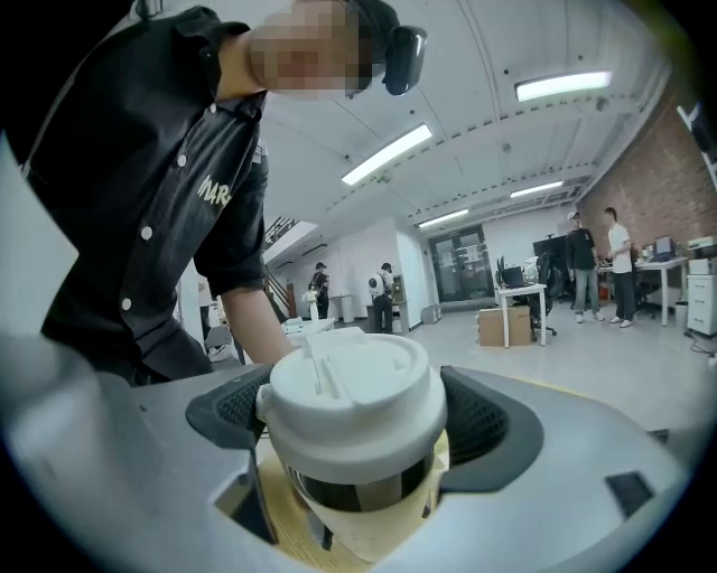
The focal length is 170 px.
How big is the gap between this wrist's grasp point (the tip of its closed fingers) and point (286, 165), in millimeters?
2824

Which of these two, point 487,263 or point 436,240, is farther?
point 436,240

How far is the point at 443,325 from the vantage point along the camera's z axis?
371.4 centimetres

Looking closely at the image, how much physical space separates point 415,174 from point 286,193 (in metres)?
2.33

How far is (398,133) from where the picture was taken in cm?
173.3

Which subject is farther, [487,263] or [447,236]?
[447,236]

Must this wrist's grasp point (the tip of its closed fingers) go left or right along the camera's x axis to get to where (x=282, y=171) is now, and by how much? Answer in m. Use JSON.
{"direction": "left", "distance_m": 1.101}

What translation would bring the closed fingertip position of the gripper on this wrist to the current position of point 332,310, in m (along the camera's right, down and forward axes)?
(-0.730, 0.801, 5.066)

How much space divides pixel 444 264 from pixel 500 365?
4.47 metres

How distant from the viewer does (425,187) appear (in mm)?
3057

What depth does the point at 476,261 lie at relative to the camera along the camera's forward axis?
4699 millimetres

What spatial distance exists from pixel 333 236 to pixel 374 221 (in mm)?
1495

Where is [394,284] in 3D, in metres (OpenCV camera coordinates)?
(0.930, 0.042, 3.977)

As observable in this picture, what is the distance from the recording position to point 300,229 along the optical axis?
447.8 cm

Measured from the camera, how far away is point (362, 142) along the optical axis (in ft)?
6.14

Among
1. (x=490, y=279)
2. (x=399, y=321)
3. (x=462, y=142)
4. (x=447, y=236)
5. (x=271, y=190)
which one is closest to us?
(x=462, y=142)

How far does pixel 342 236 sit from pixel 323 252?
95.4 cm

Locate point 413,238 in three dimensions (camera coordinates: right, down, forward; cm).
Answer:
(172.4, -131.5, 480.0)

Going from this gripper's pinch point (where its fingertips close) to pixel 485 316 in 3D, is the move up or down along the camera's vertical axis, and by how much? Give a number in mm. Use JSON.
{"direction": "down", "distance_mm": 423}

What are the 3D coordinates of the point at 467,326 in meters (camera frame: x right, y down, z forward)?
(2.388, 0.924, 3.180)

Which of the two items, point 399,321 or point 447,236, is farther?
point 447,236

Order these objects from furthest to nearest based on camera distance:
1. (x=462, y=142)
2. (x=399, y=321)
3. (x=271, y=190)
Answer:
(x=399, y=321), (x=271, y=190), (x=462, y=142)

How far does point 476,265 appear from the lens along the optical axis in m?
4.71

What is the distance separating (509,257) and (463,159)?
349.1 cm

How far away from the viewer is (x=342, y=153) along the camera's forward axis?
2044 millimetres

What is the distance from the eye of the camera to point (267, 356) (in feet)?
0.92

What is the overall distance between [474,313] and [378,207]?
12.375 feet
